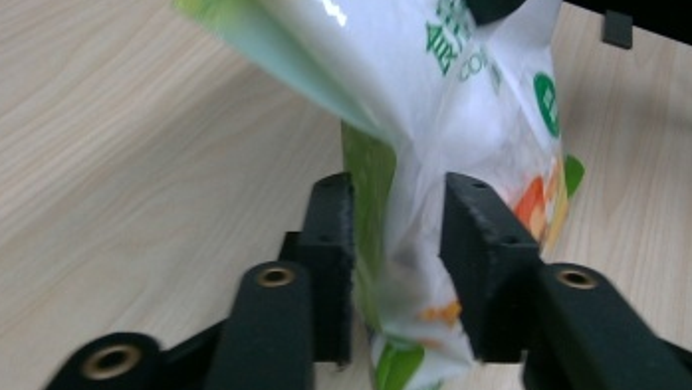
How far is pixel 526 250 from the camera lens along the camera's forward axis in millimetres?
74

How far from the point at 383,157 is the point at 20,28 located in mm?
272

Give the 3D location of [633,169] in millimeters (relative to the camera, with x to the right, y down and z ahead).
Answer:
(158, -14, 229)

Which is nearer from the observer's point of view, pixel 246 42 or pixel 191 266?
pixel 246 42

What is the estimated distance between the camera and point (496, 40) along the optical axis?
0.134 meters

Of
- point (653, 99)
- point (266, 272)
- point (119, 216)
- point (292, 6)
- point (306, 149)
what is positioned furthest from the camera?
point (653, 99)

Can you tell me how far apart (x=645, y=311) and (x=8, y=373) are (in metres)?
0.246

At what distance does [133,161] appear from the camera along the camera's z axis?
20.7 cm

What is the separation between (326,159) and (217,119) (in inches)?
2.44

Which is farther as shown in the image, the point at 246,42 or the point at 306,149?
the point at 306,149

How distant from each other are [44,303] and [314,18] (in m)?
0.151

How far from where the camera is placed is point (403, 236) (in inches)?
4.09

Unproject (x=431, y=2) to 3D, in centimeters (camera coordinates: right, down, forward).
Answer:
(2.4, -5.3, 11.6)

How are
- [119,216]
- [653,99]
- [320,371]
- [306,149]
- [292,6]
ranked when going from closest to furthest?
1. [292,6]
2. [320,371]
3. [119,216]
4. [306,149]
5. [653,99]

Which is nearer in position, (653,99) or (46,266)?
(46,266)

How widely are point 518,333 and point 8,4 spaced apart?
338 millimetres

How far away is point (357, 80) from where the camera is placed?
0.102m

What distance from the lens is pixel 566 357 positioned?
0.193ft

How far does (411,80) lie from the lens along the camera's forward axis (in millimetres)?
99

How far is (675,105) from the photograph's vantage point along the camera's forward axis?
26.4cm

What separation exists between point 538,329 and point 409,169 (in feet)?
0.134

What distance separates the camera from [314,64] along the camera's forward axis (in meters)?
0.101

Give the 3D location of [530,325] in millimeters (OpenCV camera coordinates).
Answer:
(32, 23, 75)
